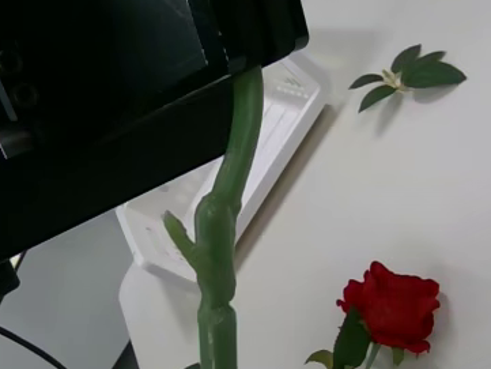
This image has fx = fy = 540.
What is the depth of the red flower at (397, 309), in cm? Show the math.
True size ≈ 7.8 cm
Edges: (344, 291), (433, 321)
Size in the image = √((433 - 344)² + (321 - 291)²) = 94 px
Depth = focal length × true size / size in the image = 540 × 7.8 / 94 = 44.8 cm
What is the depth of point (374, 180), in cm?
61.1
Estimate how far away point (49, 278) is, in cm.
250.0
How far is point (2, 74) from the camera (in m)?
0.101
